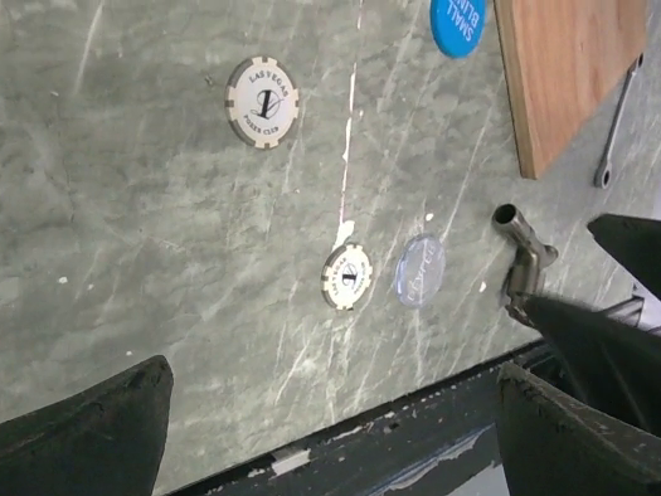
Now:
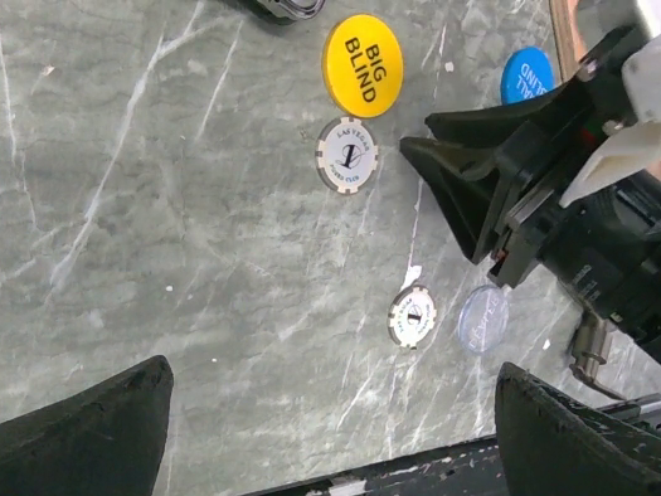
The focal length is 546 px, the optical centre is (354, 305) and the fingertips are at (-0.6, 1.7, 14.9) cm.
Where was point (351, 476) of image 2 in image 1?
[294, 448]
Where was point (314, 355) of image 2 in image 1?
[243, 332]
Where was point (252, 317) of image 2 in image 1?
[169, 300]
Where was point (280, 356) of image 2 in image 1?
[205, 338]
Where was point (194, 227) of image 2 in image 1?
[85, 203]
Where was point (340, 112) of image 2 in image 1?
[251, 51]
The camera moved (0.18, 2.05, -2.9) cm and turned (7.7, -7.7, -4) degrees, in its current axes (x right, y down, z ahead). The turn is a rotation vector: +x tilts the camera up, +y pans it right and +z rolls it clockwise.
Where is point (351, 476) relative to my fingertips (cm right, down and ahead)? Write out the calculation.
Match in image 1: (294, 448)
Lens distortion: small
Corrected for the turn = (294, 448) rotated by (-7.7, 7.7, 4) degrees = (354, 526)
Parallax in y = 526 − 476 = 50 px
Pixels from centre = 526 − 305 = 221 px
Depth = (focal length × move down − pixels from centre × move ahead) ÷ parallax = (546 × 2.05 − 221 × (-2.9)) ÷ 50 = (1119.3 − (-640.9)) ÷ 50 = 1760.2 ÷ 50 = 35.2 cm
Right of the camera = (x − centre x) × depth ÷ focal length = (351 − 354) × 35.2 ÷ 546 = -0.2 cm
Down from the camera = (y − centre y) × depth ÷ focal length = (476 − 305) × 35.2 ÷ 546 = 11.0 cm
From the fingertips = (right, down, depth) − fingertips = (-0.2, 11.0, 35.2) − (-0.6, 1.7, 14.9) = (0.4, 9.3, 20.3) cm
Between the fingers? no
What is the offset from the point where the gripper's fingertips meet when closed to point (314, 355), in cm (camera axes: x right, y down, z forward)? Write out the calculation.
Match in image 1: (243, 332)
Lens distortion: small
Corrected for the turn = (243, 332) rotated by (-7.7, 7.7, 4) degrees = (313, 400)
Parallax in y = 400 − 355 = 45 px
Pixels from centre = 400 − 305 = 95 px
Depth = (focal length × move down − pixels from centre × move ahead) ÷ parallax = (546 × 2.05 − 95 × (-2.9)) ÷ 45 = (1119.3 − (-275.5)) ÷ 45 = 1394.8 ÷ 45 = 31.0 cm
Right of the camera = (x − centre x) × depth ÷ focal length = (314 − 354) × 31.0 ÷ 546 = -2.3 cm
Down from the camera = (y − centre y) × depth ÷ focal length = (355 − 305) × 31.0 ÷ 546 = 2.8 cm
From the fingertips = (right, down, depth) − fingertips = (-2.3, 2.8, 31.0) − (-0.6, 1.7, 14.9) = (-1.7, 1.1, 16.1) cm
Between the fingers? no
